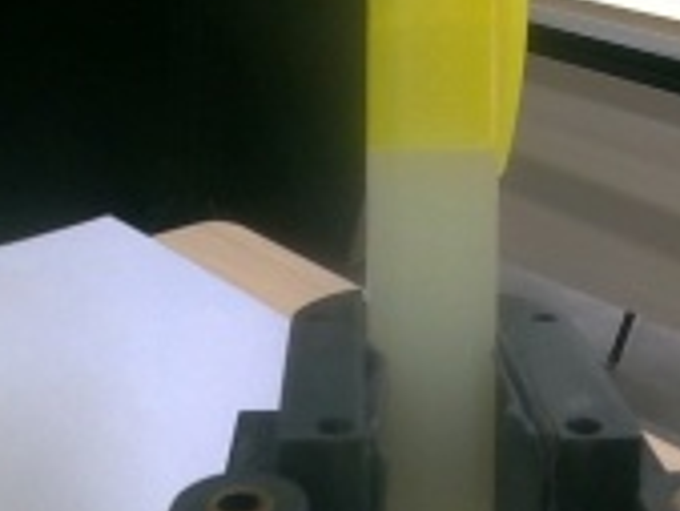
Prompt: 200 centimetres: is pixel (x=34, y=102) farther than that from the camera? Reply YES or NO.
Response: NO

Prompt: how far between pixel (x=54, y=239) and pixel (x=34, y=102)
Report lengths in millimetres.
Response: 346 millimetres

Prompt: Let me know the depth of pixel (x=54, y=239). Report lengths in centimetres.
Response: 56.3 centimetres

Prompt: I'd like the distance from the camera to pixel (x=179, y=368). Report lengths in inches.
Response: 17.5 inches

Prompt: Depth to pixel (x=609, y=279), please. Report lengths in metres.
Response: 1.551 metres

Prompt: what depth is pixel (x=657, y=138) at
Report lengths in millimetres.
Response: 1428 millimetres

